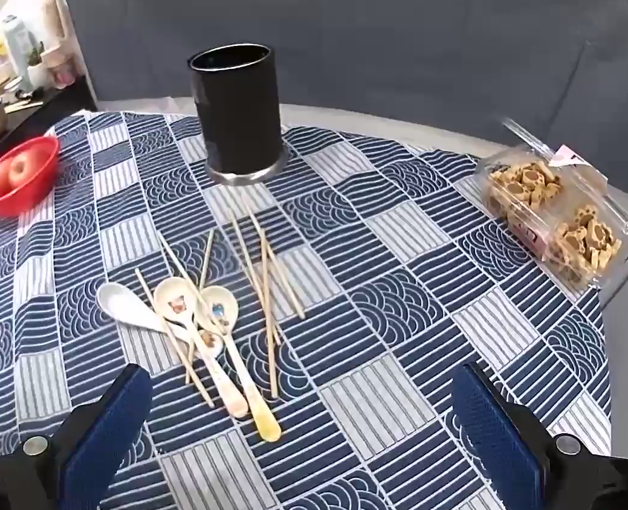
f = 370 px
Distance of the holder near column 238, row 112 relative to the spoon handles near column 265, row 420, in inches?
It comes to 12.9 in.
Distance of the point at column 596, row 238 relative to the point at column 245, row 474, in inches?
It comes to 18.4 in.
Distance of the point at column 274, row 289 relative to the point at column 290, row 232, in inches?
It comes to 3.0 in.
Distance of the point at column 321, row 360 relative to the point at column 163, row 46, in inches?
It comes to 24.2 in.
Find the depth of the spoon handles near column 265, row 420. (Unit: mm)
Roughly 272 mm from the viewpoint.
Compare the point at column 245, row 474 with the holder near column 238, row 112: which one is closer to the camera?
Going with the point at column 245, row 474.
